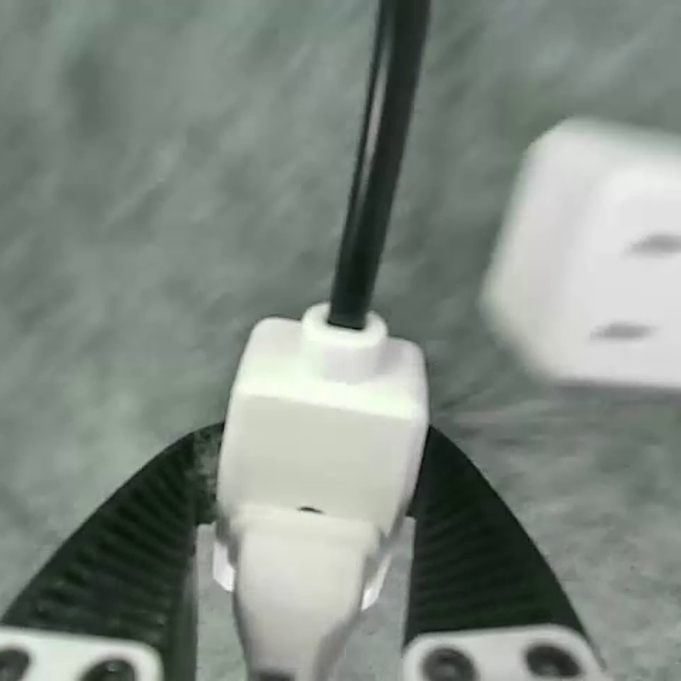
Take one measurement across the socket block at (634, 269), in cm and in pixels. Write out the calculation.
Actual size ≈ 3.6 cm
Opposite edges: (627, 385), (643, 130)
Size in the image = √((643 - 627)² + (385 - 130)²) = 256 px
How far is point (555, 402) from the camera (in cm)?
11.4
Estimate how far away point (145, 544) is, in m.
0.096
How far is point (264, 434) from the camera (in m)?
0.090
